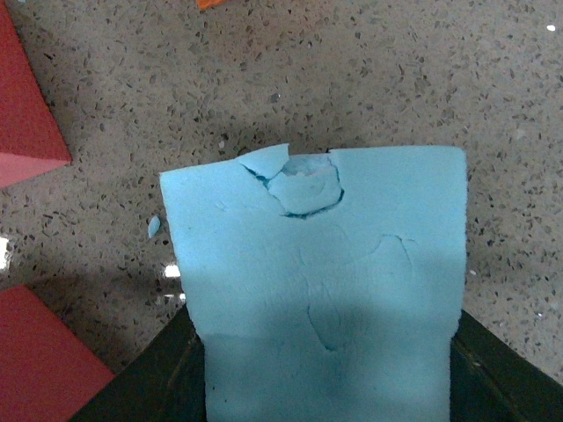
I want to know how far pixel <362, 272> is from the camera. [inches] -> 2.7 inches
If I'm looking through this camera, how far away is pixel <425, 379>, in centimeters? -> 7.0 centimeters
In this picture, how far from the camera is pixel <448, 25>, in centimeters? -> 13.2 centimeters
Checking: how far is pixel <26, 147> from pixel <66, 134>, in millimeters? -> 25 millimeters
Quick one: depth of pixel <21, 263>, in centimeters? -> 12.1 centimeters
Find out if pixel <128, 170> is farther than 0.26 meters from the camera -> No
